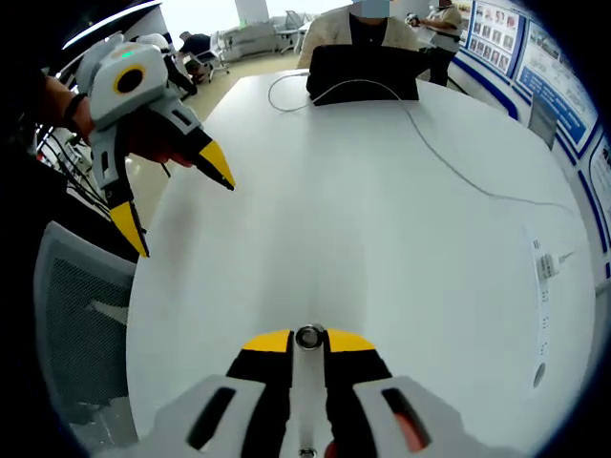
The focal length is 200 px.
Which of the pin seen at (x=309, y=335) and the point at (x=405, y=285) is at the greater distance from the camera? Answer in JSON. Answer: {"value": "point at (x=405, y=285)"}
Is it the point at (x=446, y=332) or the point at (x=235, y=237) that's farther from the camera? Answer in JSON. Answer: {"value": "point at (x=235, y=237)"}
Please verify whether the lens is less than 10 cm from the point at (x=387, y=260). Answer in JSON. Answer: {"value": false}
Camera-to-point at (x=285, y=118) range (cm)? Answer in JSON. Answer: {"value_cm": 28.2}
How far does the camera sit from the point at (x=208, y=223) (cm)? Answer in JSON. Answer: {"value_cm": 21.0}
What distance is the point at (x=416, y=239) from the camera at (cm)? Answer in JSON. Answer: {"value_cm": 18.3}
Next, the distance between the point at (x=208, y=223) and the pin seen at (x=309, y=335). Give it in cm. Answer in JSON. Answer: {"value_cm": 17.1}
